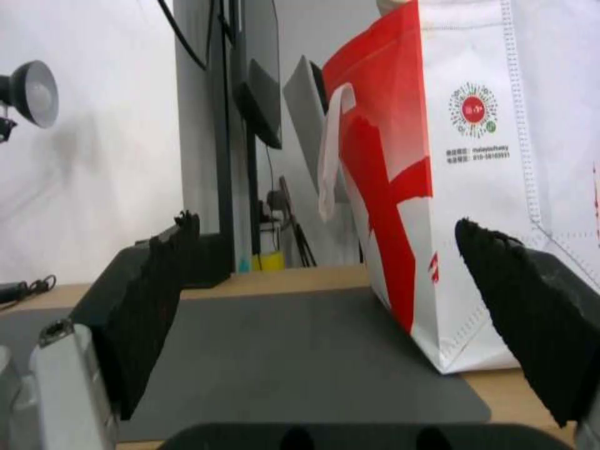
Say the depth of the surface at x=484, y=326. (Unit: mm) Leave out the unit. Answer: 280
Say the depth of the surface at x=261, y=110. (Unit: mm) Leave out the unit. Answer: 1023
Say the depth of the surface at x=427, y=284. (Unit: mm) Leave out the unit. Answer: 292
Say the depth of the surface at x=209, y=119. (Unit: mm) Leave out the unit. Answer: 1096
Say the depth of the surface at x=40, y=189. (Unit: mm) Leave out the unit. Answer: 900
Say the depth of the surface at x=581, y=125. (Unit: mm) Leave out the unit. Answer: 276
